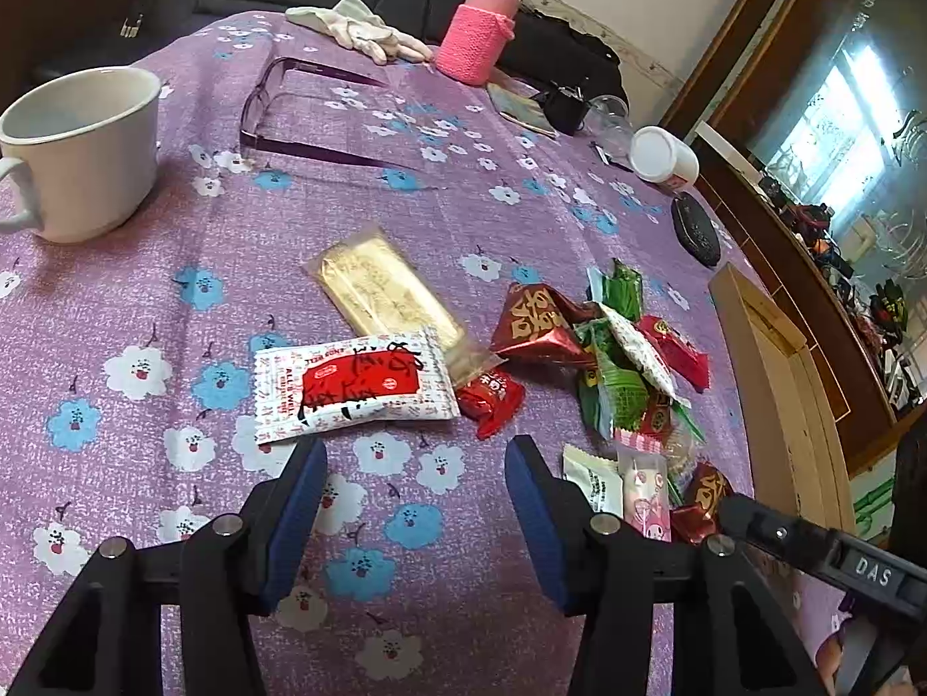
Moving leftward in the image from the red-and-white packet at (391, 376), is the gripper heading toward or away from the white mug at (109, 163)?
Answer:
toward
If your eyes travel down the frame, which of the white mug at (109, 163) or the red-and-white packet at (391, 376) is the final one they meet?
Answer:
the red-and-white packet
In a mirror-image copy of this photo, is the white mug at (109, 163) to the right or left of the red-and-white packet at (391, 376)?
Answer:
right
Which of the red-and-white packet at (391, 376) or the white mug at (109, 163) has the larger y coordinate if y increases downward in the image?
Answer:
the red-and-white packet
